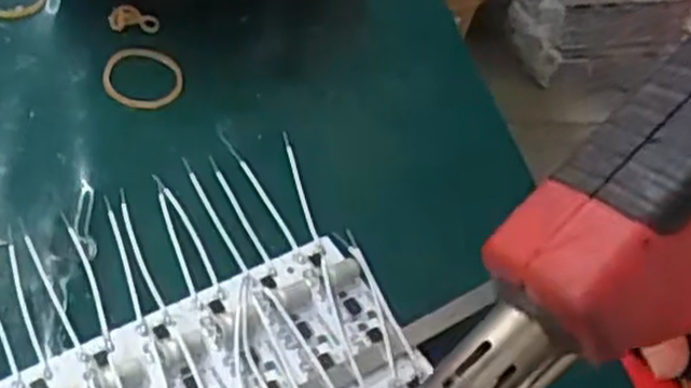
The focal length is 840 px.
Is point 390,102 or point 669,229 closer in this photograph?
point 669,229

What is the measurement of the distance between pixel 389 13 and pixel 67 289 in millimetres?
205

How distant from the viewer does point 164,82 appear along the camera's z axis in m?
0.307

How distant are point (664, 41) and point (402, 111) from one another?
4.515 feet

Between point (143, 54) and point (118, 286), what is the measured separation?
113mm

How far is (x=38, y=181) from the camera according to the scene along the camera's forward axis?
26.3cm

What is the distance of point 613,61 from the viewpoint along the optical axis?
61.27 inches

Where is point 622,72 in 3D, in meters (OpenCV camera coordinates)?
(0.478, -0.215, 1.571)

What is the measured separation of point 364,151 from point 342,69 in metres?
0.046

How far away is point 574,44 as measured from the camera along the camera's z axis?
1.529 m

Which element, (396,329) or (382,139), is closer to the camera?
(396,329)

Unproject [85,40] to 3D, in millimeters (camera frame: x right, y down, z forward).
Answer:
(-102, -60, 317)

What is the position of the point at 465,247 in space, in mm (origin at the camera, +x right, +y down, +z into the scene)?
(38, 17, 288)

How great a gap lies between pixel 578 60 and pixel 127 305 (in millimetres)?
1416

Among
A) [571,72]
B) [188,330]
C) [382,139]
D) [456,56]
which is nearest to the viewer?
[188,330]

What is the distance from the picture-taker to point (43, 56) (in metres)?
0.307

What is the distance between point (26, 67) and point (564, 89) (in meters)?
1.361

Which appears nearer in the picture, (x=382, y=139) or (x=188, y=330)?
(x=188, y=330)

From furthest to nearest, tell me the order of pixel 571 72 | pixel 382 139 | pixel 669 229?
pixel 571 72, pixel 382 139, pixel 669 229

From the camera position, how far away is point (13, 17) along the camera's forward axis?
0.319 metres

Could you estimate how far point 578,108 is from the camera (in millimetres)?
1578

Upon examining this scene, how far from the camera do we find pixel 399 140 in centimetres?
31.9

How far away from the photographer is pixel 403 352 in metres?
0.245
